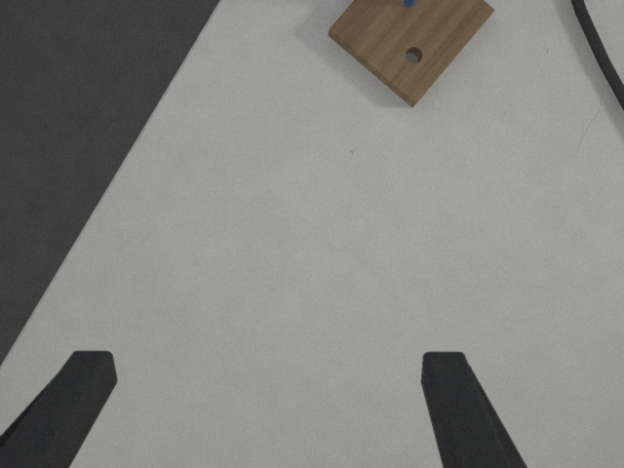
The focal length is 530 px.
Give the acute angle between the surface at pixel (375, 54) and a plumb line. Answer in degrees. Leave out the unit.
90
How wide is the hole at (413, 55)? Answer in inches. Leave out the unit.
0.4
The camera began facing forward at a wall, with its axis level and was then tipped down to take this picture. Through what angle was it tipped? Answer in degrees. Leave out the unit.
87
